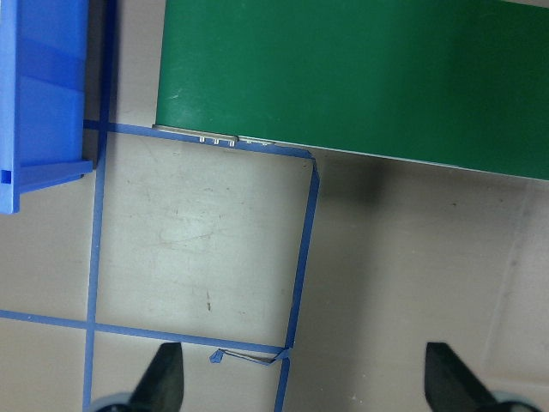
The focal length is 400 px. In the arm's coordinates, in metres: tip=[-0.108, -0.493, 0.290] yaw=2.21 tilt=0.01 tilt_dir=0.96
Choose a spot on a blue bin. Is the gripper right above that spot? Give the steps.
Blue bin: at (43, 32)
Going straight down, the gripper lands at: (288, 224)
Error right in the picture ≈ -0.208 m
Error up in the picture ≈ 0.188 m
Picture right, in the arm's axes = (cos(yaw), sin(yaw)) = (cos(2.21), sin(2.21)) = (-0.597, 0.803)
Picture up, in the arm's axes = (-sin(yaw), cos(yaw)) = (-0.803, -0.597)
Move = error right × picture right + error up × picture up = -0.208 × (-0.597, 0.803) + 0.188 × (-0.803, -0.597) = (-0.027, -0.279) m
Target = tip + move = (-0.108, -0.493) + (-0.027, -0.279) = (-0.135, -0.772) m
Distance to move = √((-0.027)² + (-0.279)²) = 0.280 m
Lined up (within 0.02 m)? 0.280 ≥ 0.02, so no
